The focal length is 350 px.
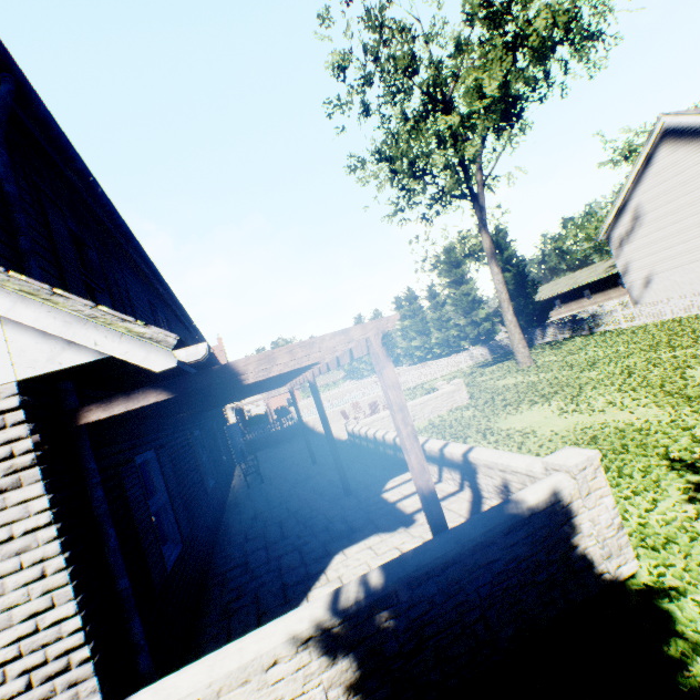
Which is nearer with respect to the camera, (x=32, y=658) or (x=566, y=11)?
(x=32, y=658)

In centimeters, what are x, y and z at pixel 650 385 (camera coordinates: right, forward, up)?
(839, 987, -102)

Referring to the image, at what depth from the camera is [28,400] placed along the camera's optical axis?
114 inches

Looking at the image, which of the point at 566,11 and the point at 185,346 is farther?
the point at 566,11

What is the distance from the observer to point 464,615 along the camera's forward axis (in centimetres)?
342

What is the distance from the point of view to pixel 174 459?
22.3ft

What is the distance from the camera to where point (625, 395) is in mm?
9670

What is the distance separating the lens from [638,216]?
21.1m

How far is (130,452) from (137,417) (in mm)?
500

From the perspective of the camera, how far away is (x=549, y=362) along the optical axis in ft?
59.8

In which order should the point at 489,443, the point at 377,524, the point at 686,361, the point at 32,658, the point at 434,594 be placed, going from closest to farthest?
the point at 32,658 → the point at 434,594 → the point at 377,524 → the point at 489,443 → the point at 686,361

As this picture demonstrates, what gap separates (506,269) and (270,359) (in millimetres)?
37191

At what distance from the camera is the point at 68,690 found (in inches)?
103

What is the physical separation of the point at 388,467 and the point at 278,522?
10.1 feet

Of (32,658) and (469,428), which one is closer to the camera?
(32,658)

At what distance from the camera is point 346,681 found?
3060mm

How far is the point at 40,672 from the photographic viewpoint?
2586 mm

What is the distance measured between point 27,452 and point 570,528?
5203 millimetres

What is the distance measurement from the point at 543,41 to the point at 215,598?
79.1 ft

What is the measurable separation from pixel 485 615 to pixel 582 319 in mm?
26679

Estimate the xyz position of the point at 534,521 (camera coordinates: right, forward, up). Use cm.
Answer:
(197, 378, -184)

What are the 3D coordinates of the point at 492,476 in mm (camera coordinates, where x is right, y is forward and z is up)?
(2228, 5540, -1994)

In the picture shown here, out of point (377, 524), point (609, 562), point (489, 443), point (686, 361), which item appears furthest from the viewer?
point (686, 361)
